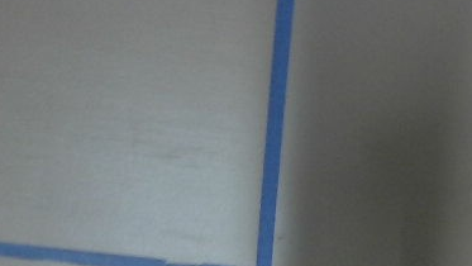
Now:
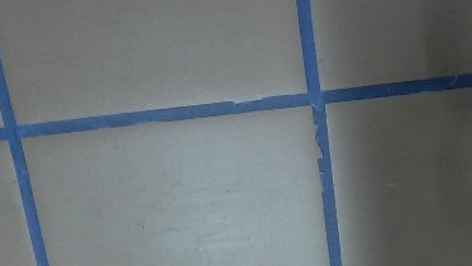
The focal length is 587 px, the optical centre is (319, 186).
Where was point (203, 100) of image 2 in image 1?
[129, 251]
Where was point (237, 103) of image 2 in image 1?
[169, 263]
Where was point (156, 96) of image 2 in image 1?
[74, 235]
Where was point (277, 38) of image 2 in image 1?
[233, 202]
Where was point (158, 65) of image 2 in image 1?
[85, 200]
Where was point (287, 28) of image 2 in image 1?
[247, 193]
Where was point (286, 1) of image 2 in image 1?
[252, 164]
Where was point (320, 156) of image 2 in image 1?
out of view
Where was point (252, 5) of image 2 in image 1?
[211, 159]
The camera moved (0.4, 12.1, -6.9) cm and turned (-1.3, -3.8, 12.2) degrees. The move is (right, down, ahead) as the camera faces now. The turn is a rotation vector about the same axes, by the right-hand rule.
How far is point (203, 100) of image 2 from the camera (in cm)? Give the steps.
Same point in image 1: (129, 251)
Lens distortion: small
Corrected for the turn = (129, 251) rotated by (1.3, 3.8, -12.2) degrees = (187, 270)
Disparity in y = 270 - 100 = 170 px
Pixels from centre = 270 - 186 = 84 px
Depth = (focal length * move down - pixels from centre * move ahead) / disparity = (587 * 12.1 - 84 * (-6.9)) / 170 = (7102.7 - (-579.6)) / 170 = 7682.3 / 170 = 45.2 cm
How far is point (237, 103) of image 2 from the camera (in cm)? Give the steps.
Same point in image 1: (169, 263)
Lens distortion: small
Corrected for the turn = (169, 263) rotated by (1.3, 3.8, -12.2) degrees = (228, 274)
Disparity in y = 274 - 103 = 171 px
Pixels from centre = 274 - 186 = 88 px
Depth = (focal length * move down - pixels from centre * move ahead) / disparity = (587 * 12.1 - 88 * (-6.9)) / 171 = (7102.7 - (-607.2)) / 171 = 7709.9 / 171 = 45.1 cm
